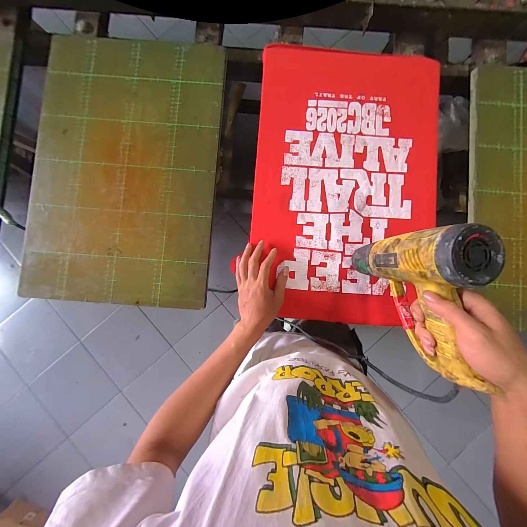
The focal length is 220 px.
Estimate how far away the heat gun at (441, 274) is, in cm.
32.5
